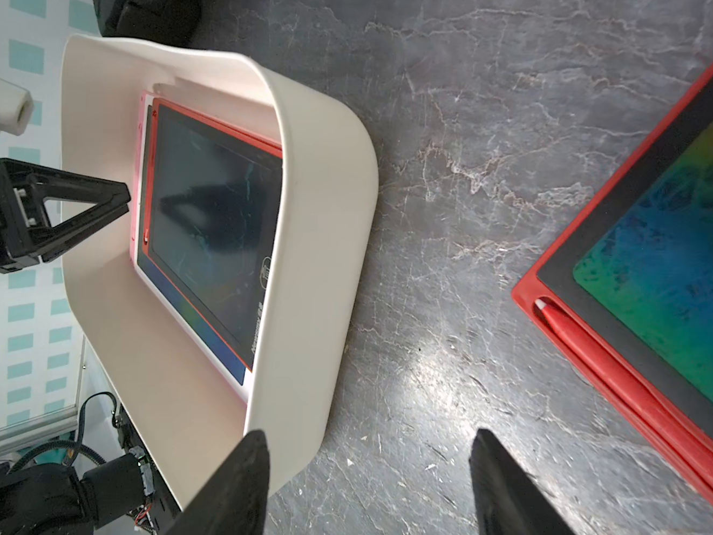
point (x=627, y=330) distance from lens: 13.5cm
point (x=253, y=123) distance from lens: 26.1cm
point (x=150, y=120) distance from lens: 36.6cm
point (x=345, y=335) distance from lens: 22.1cm
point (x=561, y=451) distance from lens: 15.8cm
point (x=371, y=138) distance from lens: 20.9cm
